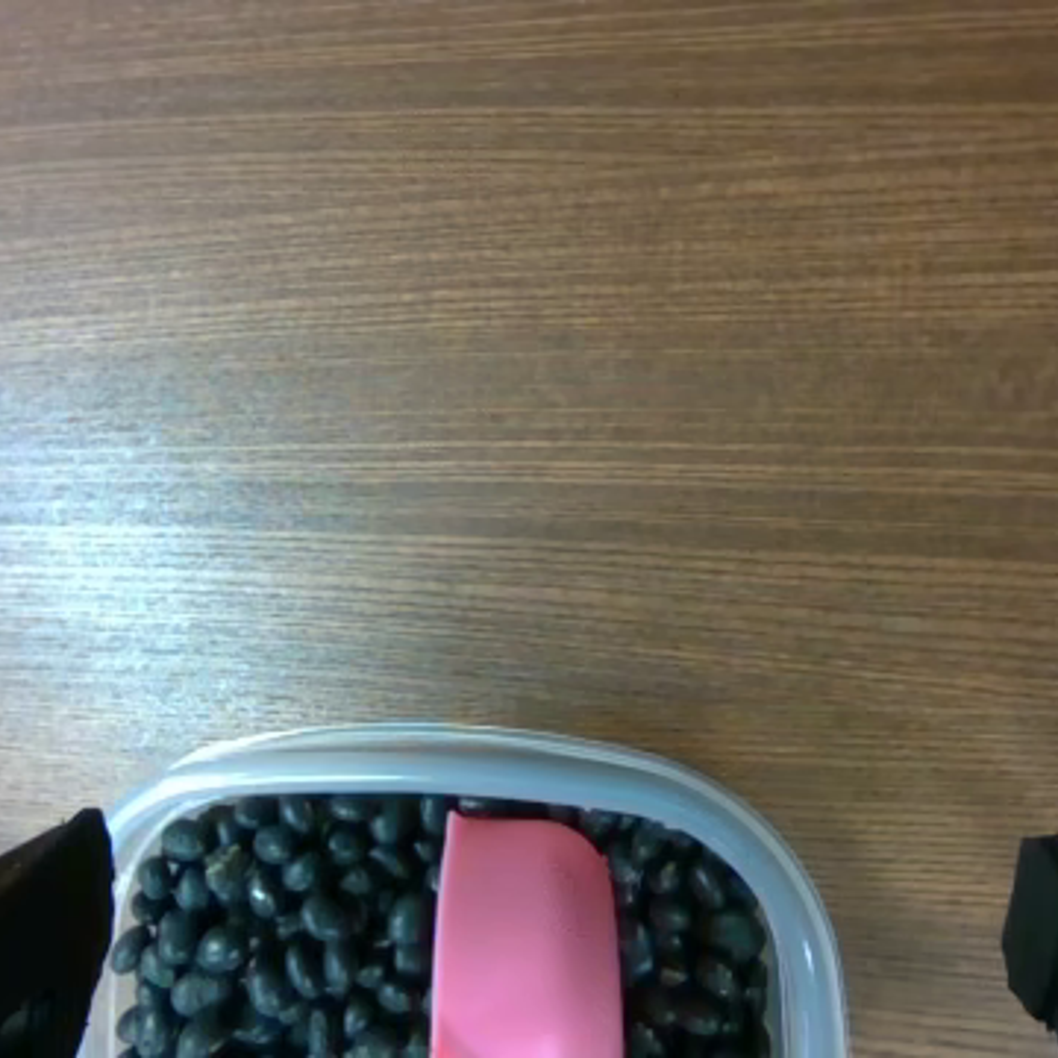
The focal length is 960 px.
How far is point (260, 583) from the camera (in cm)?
27.9
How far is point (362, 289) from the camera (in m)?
0.281
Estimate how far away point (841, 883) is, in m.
0.237
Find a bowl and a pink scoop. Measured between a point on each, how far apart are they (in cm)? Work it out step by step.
Bowl: at (371, 759), depth ~ 19.2 cm
Pink scoop: at (530, 1000), depth ~ 17.5 cm
Offset across the image ~ 5.2 cm
Depth offset = 19.2 - 17.5 = 1.7 cm
Straight-line distance = sqrt(offset across the image**2 + depth offset**2) = sqrt(5.2**2 + 1.7**2) = 5.5 cm
